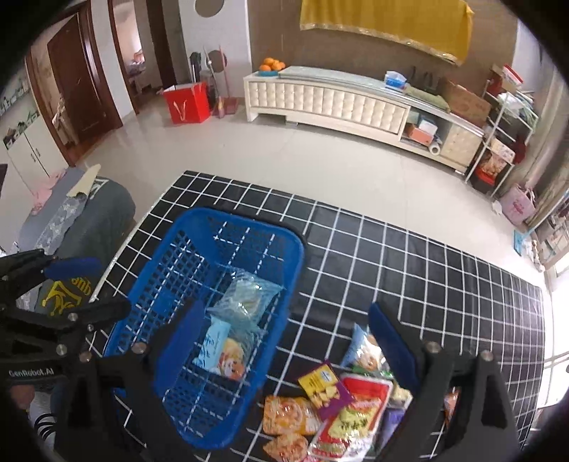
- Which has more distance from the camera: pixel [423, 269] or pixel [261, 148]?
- Pixel [261, 148]
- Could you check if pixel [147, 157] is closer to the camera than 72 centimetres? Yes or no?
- No
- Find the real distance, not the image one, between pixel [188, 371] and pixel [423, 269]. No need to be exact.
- 45 centimetres
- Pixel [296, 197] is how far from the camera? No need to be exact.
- 45 centimetres
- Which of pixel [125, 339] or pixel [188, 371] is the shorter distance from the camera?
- Pixel [125, 339]
